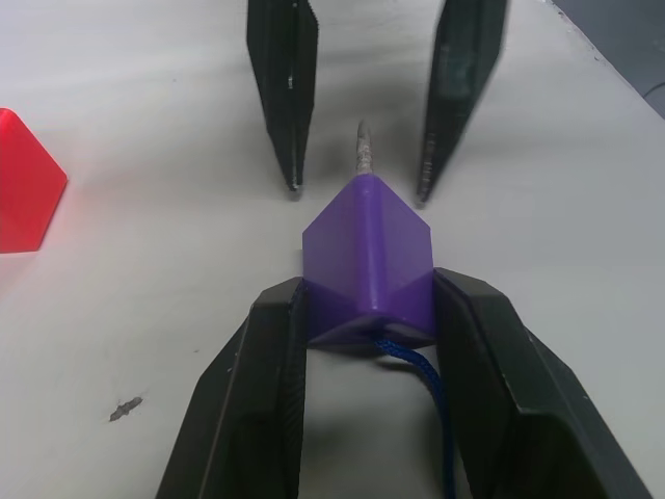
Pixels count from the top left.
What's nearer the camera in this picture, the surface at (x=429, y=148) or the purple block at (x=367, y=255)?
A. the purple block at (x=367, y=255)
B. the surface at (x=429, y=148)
A.
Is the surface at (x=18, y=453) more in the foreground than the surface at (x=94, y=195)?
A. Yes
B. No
A.
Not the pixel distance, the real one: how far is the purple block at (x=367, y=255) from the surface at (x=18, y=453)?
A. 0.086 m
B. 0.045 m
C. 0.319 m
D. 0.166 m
A.
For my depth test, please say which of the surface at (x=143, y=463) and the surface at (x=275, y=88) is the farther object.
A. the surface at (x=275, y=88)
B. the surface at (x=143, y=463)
A.
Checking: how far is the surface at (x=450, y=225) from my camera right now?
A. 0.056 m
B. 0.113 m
B.
